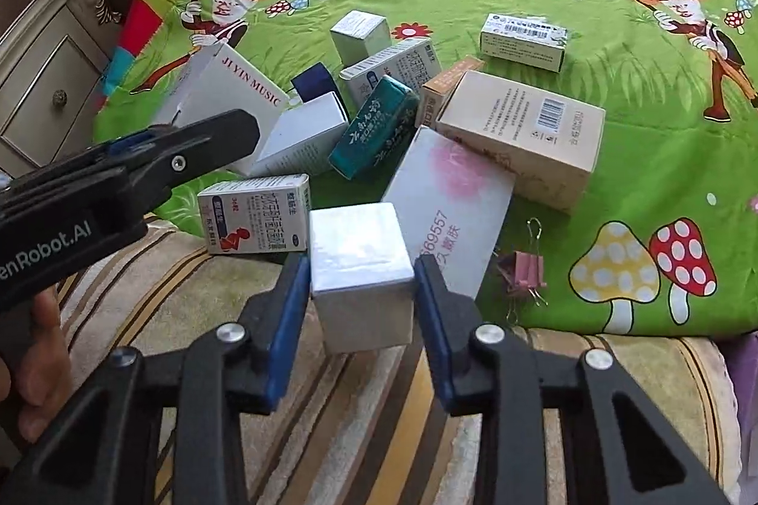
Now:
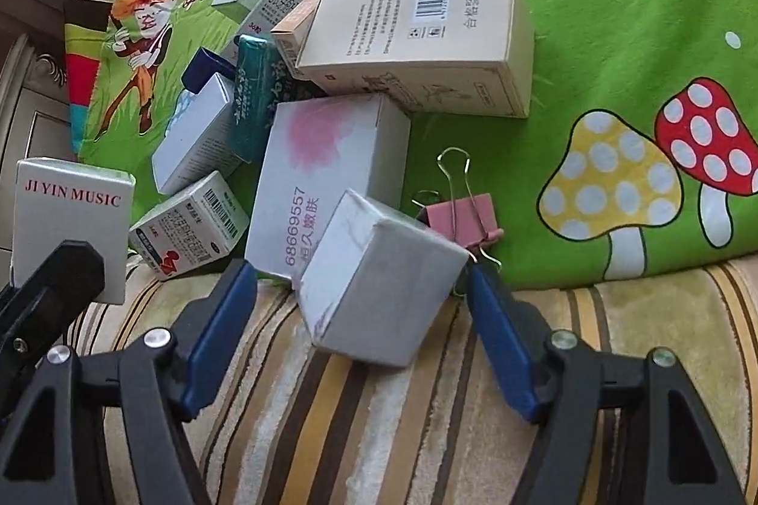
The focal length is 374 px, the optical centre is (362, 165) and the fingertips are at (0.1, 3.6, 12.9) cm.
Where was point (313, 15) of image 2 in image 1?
[454, 87]
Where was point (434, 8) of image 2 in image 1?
[551, 122]
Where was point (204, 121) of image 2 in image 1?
[314, 128]
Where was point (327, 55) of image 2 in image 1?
[467, 123]
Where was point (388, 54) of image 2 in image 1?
[515, 141]
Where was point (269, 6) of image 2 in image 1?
[405, 61]
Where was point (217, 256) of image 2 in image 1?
[292, 248]
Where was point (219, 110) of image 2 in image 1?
[334, 125]
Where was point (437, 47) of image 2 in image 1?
[550, 149]
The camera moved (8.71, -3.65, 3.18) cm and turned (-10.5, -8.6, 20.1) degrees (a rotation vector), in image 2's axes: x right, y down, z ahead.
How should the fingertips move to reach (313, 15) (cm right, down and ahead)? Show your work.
In image 1: (454, 87)
Lens distortion: small
Without the rotation = (454, 87) rotated by (10.5, 8.6, -20.1) degrees = (474, -34)
Parallax in x = 474 − 313 = 161 px
Pixels from centre = 474 − 362 = 112 px
Depth = (focal length × move right − pixels from centre × move ahead) / parallax = (374 × 8.71 − 112 × 3.18) / 161 = (3257.54 − 356.16) / 161 = 2901.38 / 161 = 18.0 cm
Right of the camera ≈ -2.5 cm
Down from the camera ≈ -7.7 cm
From the fingertips = (right, down, depth) − fingertips = (-2.5, -7.7, 18.0) − (0.1, 3.6, 12.9) = (-2.6, -11.3, 5.1) cm
Between the fingers? no
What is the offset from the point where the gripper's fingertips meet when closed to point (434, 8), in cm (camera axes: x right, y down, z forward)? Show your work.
In image 1: (551, 122)
Lens distortion: too large to triangulate
Depth by eye ≈ 13.7 cm
Right of the camera ≈ 2.8 cm
Down from the camera ≈ -6.2 cm
From the fingertips = (right, down, depth) − fingertips = (2.8, -6.2, 13.7) − (0.1, 3.6, 12.9) = (2.7, -9.8, 0.8) cm
Between the fingers? no
